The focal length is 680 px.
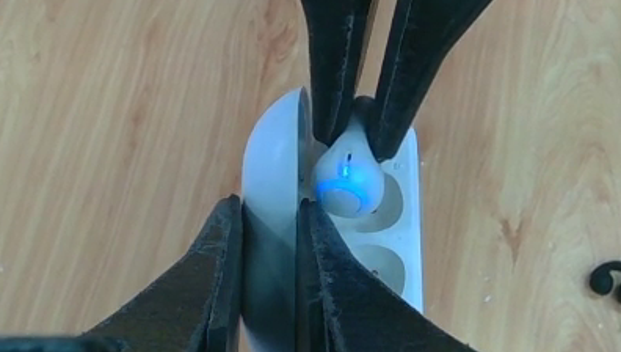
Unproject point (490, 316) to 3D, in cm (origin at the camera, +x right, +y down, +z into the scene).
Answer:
(9.4, 7.4, 36.8)

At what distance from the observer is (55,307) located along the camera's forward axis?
0.41 metres

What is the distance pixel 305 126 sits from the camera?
147mm

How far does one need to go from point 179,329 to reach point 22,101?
0.42 metres

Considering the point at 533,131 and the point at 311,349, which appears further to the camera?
the point at 533,131

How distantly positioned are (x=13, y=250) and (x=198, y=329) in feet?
1.27

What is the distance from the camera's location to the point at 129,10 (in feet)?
1.52

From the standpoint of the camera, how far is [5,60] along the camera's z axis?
0.47m

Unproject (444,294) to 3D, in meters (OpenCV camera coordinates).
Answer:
(0.072, 0.064, 0.375)

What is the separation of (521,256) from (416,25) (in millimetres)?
293

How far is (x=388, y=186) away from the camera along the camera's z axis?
0.500 feet

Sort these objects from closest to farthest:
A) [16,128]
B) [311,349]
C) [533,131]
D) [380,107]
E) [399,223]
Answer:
1. [311,349]
2. [380,107]
3. [399,223]
4. [533,131]
5. [16,128]

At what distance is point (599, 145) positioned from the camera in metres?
0.38

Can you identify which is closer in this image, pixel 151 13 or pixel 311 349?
pixel 311 349

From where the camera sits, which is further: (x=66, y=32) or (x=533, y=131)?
(x=66, y=32)

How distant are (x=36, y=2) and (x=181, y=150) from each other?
17.1 centimetres

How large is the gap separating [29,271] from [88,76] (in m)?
0.13

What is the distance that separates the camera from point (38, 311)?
409 millimetres

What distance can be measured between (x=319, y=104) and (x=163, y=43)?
1.130ft

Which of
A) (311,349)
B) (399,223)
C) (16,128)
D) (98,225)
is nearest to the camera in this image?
(311,349)

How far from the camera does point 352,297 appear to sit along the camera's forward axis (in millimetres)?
94

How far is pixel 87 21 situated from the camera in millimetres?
467

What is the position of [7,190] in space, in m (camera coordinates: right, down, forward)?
(-0.200, 0.010, 0.438)
